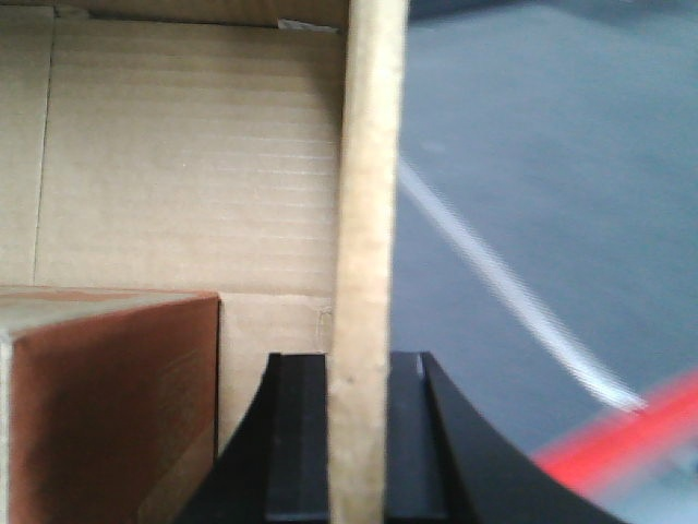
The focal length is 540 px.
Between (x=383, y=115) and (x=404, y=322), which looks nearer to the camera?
(x=383, y=115)

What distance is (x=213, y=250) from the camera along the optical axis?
0.260m

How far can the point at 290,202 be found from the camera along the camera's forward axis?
27.1 cm

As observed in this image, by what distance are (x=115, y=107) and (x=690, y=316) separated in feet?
1.734

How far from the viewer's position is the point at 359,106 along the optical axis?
0.085 metres

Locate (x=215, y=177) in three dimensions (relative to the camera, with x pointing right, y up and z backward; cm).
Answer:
(-6.6, 3.4, -26.3)

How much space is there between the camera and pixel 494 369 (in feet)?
1.771

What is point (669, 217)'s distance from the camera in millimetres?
648

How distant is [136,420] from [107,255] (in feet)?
0.466

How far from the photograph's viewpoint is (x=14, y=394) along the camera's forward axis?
0.106 m

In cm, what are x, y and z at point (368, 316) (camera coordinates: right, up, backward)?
(0.3, -1.0, -8.1)

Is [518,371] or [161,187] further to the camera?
[518,371]

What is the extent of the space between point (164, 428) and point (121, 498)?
0.087 feet

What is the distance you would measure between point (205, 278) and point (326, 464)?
0.169 metres

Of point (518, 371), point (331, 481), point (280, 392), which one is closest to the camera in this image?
point (331, 481)

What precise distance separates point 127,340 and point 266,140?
170 mm

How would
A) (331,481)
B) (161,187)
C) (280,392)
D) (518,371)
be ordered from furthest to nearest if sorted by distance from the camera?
(518,371) → (161,187) → (280,392) → (331,481)

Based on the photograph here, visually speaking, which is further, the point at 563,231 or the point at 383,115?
the point at 563,231

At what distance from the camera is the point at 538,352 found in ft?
1.842

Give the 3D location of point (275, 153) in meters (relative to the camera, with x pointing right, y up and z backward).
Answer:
(-0.037, 0.046, -0.266)

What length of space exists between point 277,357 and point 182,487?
0.134 meters

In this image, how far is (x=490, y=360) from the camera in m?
0.545

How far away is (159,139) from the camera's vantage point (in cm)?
25.7
